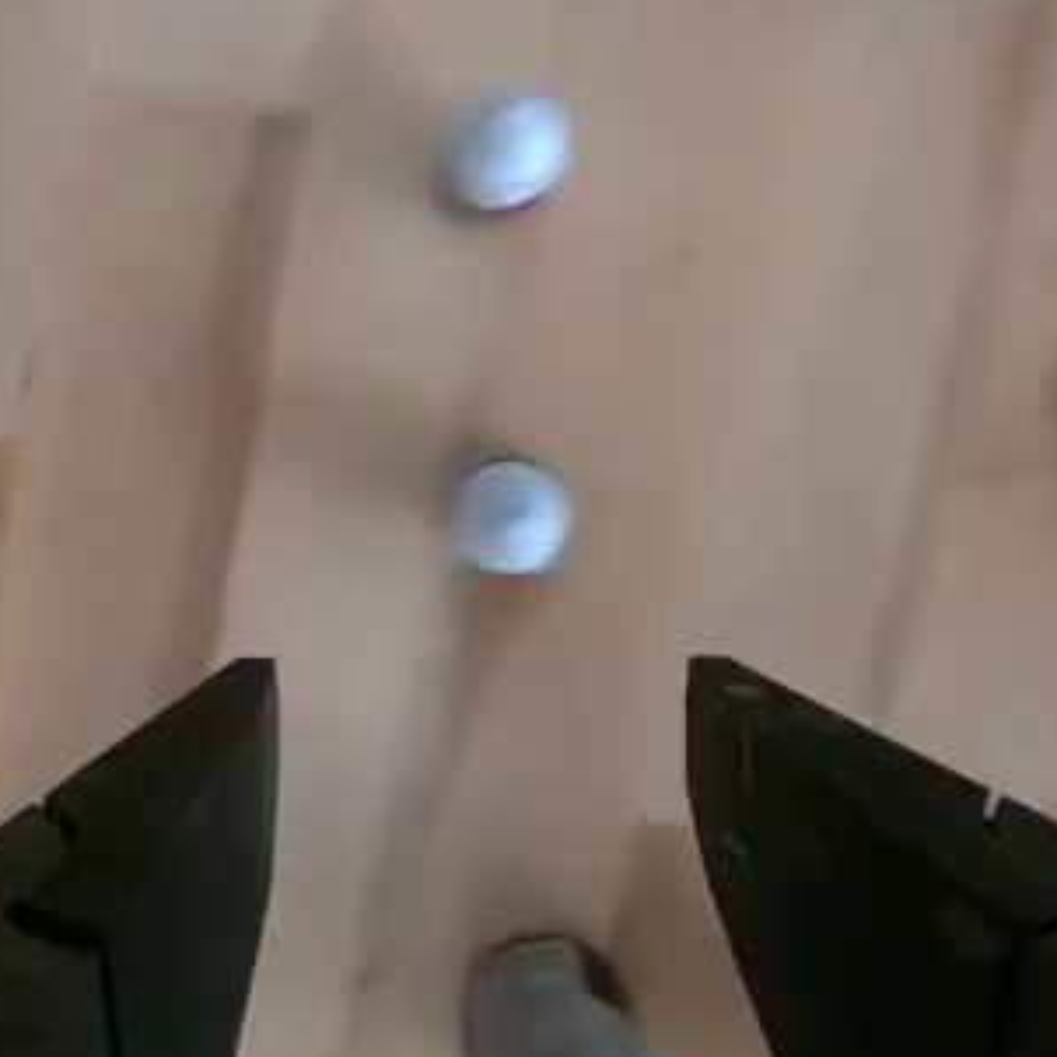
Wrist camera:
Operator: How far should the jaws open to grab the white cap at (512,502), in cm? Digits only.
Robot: 1.8
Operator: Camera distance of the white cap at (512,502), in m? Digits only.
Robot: 0.177
